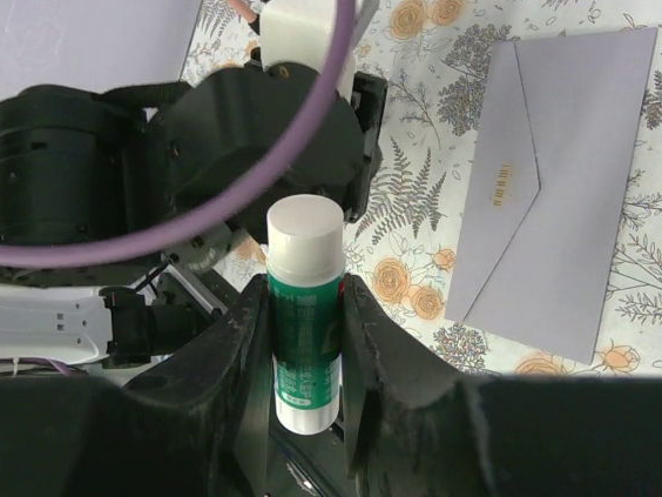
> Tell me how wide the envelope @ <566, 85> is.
4.2 inches
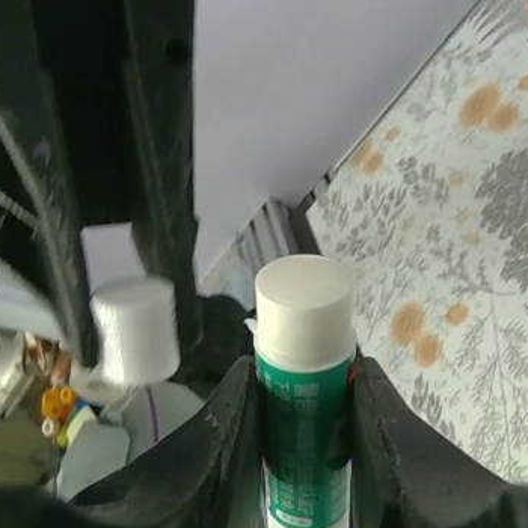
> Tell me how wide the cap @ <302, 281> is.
0.7 inches
